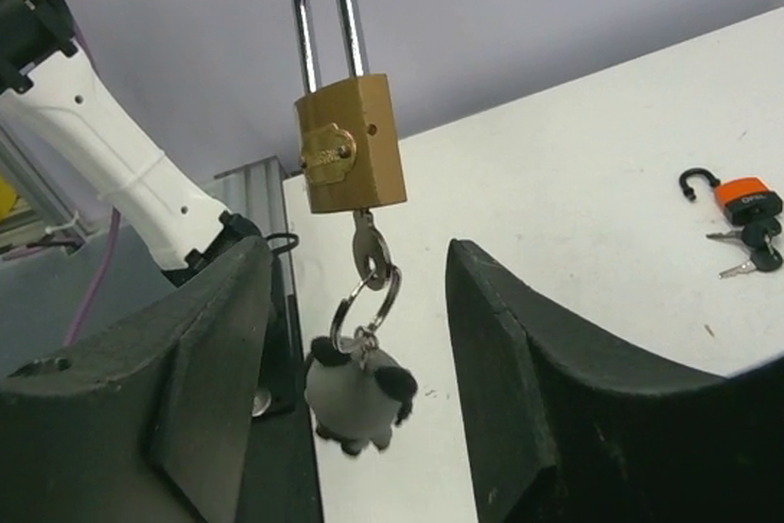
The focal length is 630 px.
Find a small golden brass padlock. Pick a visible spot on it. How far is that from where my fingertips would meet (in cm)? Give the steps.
Where the fingertips would meet: pixel (356, 253), depth ≈ 14.9 cm
Small golden brass padlock: pixel (345, 113), depth ≈ 12.7 cm
Forward = object depth - fingertip depth = 12.7 - 14.9 = -2.2 cm
Right of the fingertips ≈ -0.2 cm
Down from the fingertips ≈ -3.1 cm
Distance = √(forward² + right² + down²) = √((-2.2)² + (-0.2)² + (-3.1)²) = 3.8 cm
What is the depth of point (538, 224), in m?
0.656
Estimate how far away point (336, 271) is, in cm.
68.7
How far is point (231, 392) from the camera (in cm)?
10.5
